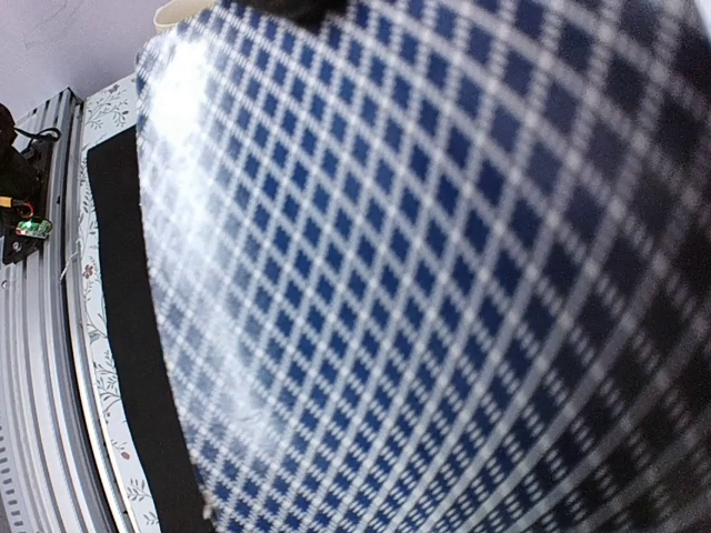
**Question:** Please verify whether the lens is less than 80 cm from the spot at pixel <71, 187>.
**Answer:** Yep.

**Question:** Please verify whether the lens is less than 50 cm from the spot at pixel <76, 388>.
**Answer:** Yep.

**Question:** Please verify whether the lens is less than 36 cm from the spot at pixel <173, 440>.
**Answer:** Yep.

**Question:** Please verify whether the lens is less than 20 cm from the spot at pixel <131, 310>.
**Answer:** Nope.

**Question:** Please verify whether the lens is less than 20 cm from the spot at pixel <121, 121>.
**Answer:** Nope.

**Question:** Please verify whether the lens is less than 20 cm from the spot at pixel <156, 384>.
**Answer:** Nope.

